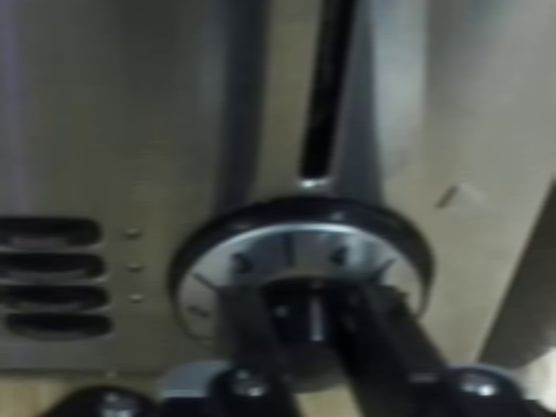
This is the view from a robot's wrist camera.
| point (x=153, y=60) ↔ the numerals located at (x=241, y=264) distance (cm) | 4.6 |
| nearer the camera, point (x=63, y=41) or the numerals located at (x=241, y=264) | point (x=63, y=41) |
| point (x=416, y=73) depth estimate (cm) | 13.9 |
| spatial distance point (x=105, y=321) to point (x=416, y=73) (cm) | 8.9 |
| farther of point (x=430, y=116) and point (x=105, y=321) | point (x=105, y=321) |
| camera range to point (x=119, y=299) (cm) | 18.3 |
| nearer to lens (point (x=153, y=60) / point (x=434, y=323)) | point (x=153, y=60) |
